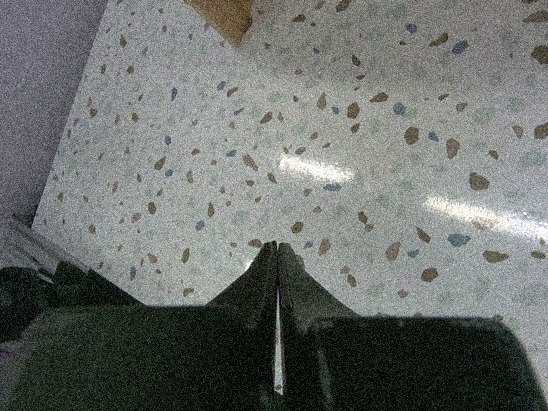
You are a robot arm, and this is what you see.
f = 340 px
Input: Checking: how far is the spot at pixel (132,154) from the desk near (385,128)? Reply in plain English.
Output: The actual distance between the spot at pixel (132,154) and the desk near (385,128) is close to 38.6 centimeters.
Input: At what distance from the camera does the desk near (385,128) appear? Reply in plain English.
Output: The desk near (385,128) is at a depth of 35.5 centimeters.
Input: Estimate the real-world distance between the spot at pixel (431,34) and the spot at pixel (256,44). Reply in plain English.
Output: The vector from the spot at pixel (431,34) to the spot at pixel (256,44) has a length of 21.9 centimeters.
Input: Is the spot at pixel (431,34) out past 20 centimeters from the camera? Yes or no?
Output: yes
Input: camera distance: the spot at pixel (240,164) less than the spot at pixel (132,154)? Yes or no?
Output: yes
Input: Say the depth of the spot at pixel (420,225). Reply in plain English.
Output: Measured from the camera, the spot at pixel (420,225) is 32.6 centimeters away.
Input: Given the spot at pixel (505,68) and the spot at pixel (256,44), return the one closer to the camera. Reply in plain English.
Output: Comparing the spot at pixel (505,68) with the spot at pixel (256,44), the nearer to the camera is the spot at pixel (505,68).
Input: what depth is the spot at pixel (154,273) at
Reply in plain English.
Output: Measured from the camera, the spot at pixel (154,273) is 47.1 centimeters away.
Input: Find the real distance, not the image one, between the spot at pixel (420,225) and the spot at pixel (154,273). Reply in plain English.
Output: Between the spot at pixel (420,225) and the spot at pixel (154,273), the distance is 35.3 centimeters.
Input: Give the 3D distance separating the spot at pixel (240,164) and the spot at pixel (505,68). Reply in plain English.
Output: The segment joining the spot at pixel (240,164) and the spot at pixel (505,68) has a length of 29.9 centimeters.
